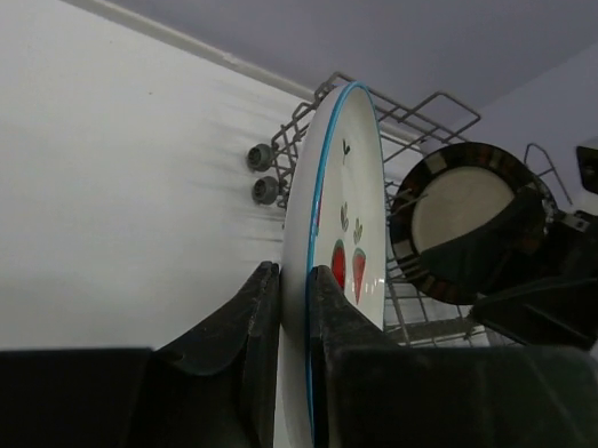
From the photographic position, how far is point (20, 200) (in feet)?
1.200

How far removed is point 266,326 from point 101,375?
0.063 m

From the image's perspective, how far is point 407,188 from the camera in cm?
66.5

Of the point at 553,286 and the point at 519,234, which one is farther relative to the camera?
the point at 519,234

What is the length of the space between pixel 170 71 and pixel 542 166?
710mm

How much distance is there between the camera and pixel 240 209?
1.749 ft

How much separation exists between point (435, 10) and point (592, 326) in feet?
1.758

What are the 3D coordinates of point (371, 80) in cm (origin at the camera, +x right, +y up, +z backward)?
(12.7, 25.2, -77.9)

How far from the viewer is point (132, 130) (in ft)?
1.545

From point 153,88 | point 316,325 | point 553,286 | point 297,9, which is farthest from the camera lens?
point 297,9

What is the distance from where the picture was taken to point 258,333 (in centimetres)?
8.7

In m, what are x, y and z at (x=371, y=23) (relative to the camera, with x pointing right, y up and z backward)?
(0.107, 0.297, -0.653)

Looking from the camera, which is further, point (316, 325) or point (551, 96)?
point (551, 96)

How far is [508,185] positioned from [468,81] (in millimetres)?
365

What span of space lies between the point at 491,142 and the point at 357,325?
37.37 inches

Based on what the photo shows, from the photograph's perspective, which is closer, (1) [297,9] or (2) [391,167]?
(1) [297,9]

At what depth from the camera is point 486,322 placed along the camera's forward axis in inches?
11.07

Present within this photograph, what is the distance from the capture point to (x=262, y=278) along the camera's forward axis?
12.4 centimetres

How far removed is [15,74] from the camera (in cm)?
40.7

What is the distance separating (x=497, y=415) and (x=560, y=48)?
0.970 metres

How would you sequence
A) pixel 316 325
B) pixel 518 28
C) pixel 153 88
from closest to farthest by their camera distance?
1. pixel 316 325
2. pixel 153 88
3. pixel 518 28

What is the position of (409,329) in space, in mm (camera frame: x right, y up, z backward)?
(162, -154, -648)

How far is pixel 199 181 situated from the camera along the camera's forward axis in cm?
50.7
